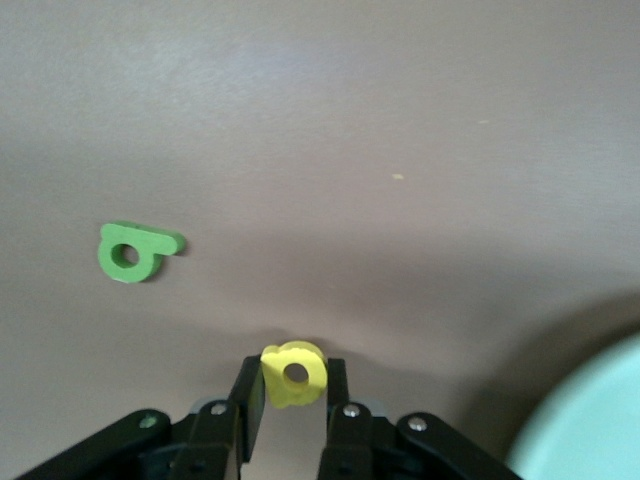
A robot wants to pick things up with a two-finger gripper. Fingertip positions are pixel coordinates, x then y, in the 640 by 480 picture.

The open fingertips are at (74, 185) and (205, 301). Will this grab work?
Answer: Yes

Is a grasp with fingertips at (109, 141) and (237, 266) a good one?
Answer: No

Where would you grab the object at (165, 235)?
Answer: [[140, 304], [148, 199]]

